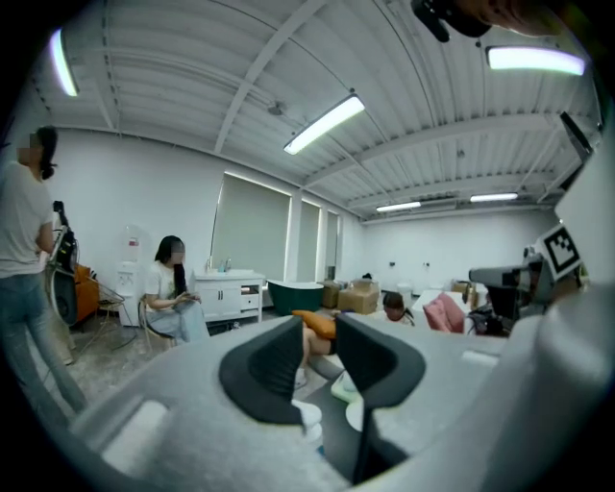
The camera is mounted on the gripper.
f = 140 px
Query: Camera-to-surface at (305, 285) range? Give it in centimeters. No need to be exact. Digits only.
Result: 273
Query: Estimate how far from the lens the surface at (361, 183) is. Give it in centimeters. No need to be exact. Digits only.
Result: 308
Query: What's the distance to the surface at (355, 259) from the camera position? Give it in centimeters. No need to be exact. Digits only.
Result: 471
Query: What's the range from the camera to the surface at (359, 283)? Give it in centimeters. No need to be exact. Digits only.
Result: 280
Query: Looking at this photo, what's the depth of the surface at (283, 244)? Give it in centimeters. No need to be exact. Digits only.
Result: 306
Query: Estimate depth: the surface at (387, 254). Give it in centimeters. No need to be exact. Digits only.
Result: 451
